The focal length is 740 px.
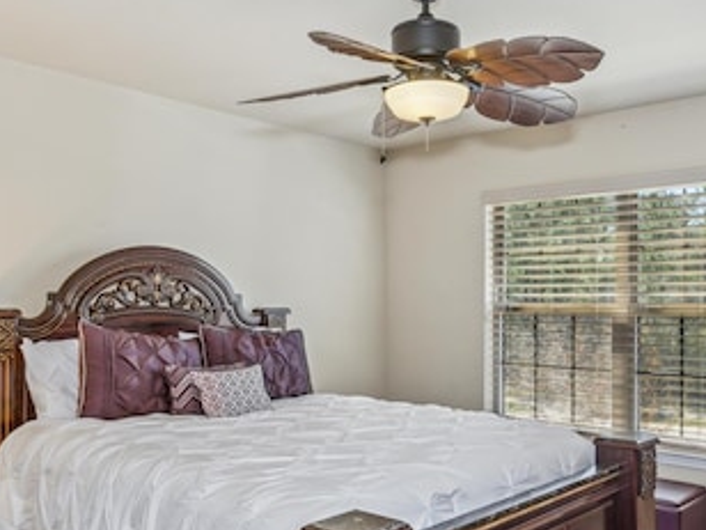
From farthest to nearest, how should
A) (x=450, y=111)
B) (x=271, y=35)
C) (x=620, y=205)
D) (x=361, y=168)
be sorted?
(x=361, y=168) > (x=620, y=205) > (x=271, y=35) > (x=450, y=111)

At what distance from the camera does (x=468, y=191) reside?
5021 millimetres

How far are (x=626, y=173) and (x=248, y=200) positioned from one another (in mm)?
2331

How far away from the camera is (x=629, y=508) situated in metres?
2.77

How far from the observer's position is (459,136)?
5.06 m

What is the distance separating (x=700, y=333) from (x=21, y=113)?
12.1ft

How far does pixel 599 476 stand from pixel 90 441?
198 cm

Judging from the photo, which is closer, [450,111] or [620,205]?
[450,111]

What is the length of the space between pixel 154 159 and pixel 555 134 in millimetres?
2396

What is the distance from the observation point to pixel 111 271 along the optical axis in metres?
4.03

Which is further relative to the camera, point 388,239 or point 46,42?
point 388,239

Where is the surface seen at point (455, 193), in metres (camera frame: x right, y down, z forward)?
(0.73, -0.49, 5.12)

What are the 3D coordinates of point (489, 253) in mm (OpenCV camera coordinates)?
(930, -76, 4897)

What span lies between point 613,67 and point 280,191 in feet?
7.62

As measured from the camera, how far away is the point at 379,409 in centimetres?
367

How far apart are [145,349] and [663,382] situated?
279cm

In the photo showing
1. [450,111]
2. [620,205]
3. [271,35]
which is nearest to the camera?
[450,111]

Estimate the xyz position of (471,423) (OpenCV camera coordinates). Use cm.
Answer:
(53, 70, 319)

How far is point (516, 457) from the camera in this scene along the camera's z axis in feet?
8.39

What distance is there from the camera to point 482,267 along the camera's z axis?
4927 millimetres

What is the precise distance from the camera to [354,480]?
2.29 metres

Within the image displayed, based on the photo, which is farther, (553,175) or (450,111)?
(553,175)

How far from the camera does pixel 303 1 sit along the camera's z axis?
114 inches
